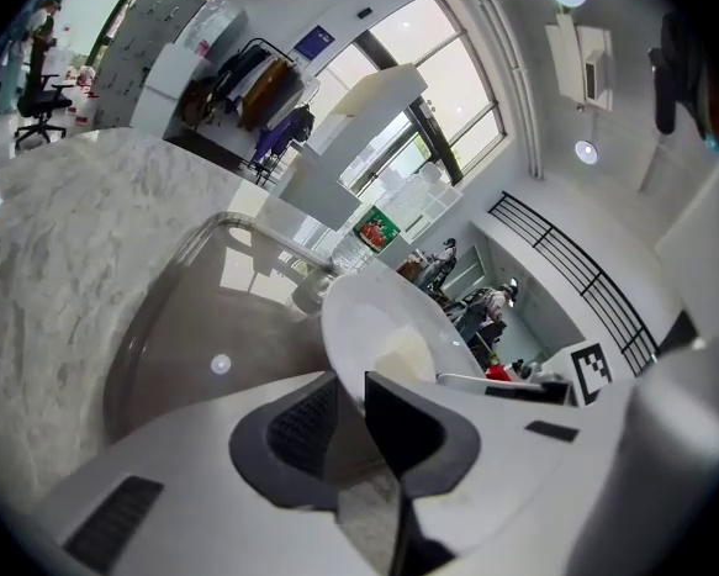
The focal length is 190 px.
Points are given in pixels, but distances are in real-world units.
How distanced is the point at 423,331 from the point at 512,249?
4.624 metres

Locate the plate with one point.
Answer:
[390,331]

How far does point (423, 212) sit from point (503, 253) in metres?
3.135

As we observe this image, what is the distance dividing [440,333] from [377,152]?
334.2cm

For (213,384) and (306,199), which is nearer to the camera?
(213,384)

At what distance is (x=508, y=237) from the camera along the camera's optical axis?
143.00 inches

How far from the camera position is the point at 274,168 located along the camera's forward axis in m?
2.110

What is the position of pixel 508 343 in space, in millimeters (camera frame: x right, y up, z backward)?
(4911, -1875, -5155)

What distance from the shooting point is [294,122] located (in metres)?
1.679

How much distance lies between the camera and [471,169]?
3.455m

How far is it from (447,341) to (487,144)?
5.207 m

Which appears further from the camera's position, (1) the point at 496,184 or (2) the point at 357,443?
(1) the point at 496,184

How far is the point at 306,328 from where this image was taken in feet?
0.567

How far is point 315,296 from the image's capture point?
21.6cm

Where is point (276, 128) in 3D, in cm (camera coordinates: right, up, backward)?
(-93.5, 183.1, -159.0)

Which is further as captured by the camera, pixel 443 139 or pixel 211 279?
pixel 443 139

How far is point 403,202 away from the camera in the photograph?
259 millimetres

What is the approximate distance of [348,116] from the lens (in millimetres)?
1156

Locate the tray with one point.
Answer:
[186,331]
